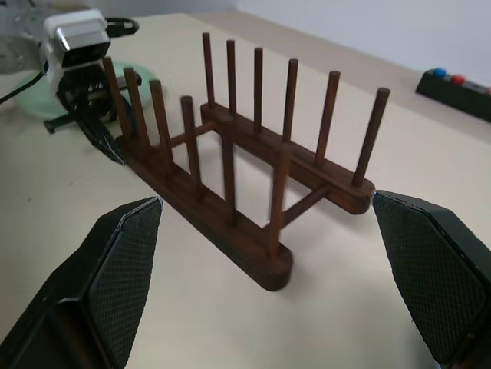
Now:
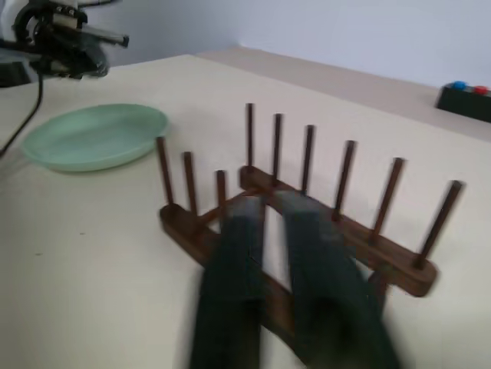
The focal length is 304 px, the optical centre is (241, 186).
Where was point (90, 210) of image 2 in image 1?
[77, 162]
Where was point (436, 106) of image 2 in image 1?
[416, 91]
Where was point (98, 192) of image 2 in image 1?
[86, 146]
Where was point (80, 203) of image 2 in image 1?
[68, 155]
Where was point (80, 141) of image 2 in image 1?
hidden
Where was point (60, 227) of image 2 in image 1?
[49, 177]
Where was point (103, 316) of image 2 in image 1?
hidden
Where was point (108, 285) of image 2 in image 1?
hidden
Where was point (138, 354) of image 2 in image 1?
hidden
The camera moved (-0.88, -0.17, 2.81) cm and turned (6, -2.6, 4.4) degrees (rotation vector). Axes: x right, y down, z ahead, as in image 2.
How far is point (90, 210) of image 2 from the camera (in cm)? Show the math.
In image 1: (77, 162)
Lens distortion: small
With the camera's turn undone = (77, 162) rotated by (-6, 2.6, -4.4) degrees = (94, 206)
Parallax in x = 94 − 90 = 4 px, too small to triangulate
Estimated depth ≈ 31.4 cm
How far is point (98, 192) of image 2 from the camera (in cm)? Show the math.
In image 1: (86, 146)
Lens distortion: small
With the camera's turn undone = (86, 146) rotated by (-6, 2.6, -4.4) degrees = (103, 190)
Parallax in x = 103 − 98 = 5 px, too small to triangulate
Estimated depth ≈ 33.8 cm
